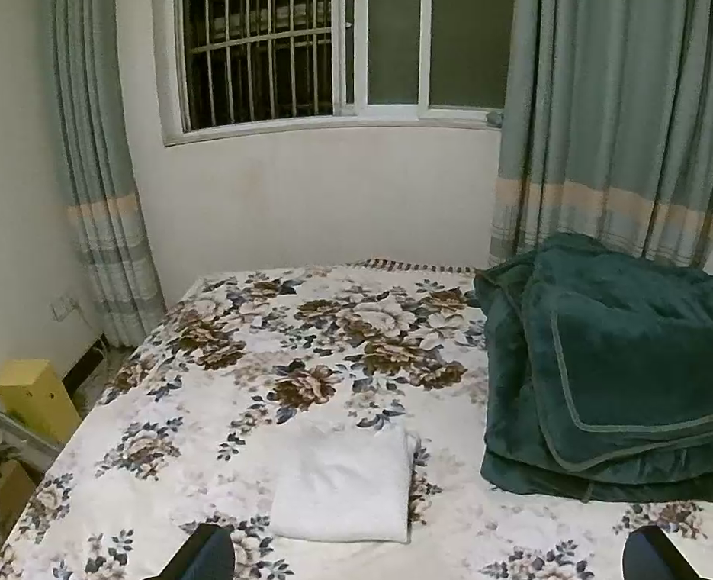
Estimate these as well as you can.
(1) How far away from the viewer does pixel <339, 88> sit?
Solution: About 171.0 centimetres.
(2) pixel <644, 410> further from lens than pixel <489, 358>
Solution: No.
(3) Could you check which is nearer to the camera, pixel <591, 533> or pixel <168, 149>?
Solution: The closer one is pixel <591, 533>.
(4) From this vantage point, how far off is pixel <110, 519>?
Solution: Depth: 78.6 centimetres.
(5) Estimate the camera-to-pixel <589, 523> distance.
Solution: Estimated at 69.5 centimetres.
